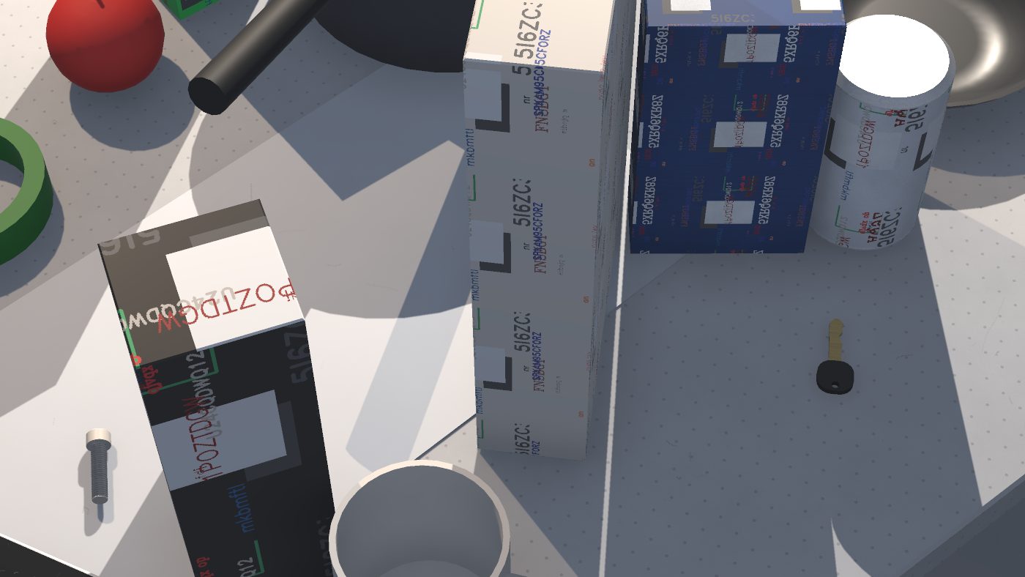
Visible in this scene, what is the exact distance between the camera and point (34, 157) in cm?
104.5

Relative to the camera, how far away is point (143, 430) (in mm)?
963

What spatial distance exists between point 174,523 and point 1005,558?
36.76 inches

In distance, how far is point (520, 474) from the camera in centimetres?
94.8

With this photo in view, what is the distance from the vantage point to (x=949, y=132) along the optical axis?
1085mm

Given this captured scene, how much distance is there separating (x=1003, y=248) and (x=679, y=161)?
20.0 cm

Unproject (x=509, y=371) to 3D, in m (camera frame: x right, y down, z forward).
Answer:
(-0.002, 0.040, 0.896)

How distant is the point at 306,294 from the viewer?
1.01m

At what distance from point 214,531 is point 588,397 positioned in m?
0.19

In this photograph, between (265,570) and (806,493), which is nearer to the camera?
(265,570)

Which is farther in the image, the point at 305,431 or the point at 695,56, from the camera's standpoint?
the point at 695,56

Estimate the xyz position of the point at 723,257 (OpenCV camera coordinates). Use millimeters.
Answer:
(116, -17, 1031)

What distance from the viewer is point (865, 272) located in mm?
1024

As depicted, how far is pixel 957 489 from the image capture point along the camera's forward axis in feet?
3.09

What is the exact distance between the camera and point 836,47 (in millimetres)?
903

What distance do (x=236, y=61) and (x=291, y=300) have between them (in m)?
0.22
